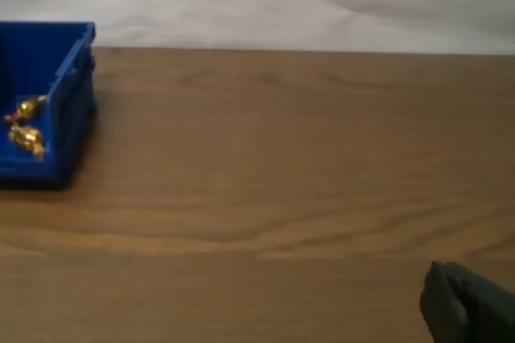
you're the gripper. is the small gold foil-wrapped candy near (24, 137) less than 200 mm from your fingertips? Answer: no
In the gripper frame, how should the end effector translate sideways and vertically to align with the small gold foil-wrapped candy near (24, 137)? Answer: 159 mm left, 143 mm down
